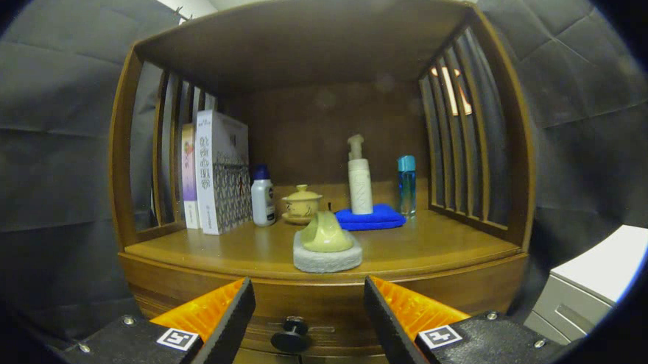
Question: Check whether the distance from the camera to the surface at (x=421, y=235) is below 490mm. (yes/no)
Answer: yes

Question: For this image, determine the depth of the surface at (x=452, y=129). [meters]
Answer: 0.40m

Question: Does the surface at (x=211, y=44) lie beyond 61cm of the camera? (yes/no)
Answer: no

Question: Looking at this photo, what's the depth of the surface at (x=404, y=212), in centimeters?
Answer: 48cm

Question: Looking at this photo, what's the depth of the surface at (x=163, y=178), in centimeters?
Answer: 38cm

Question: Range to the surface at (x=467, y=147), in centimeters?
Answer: 35cm

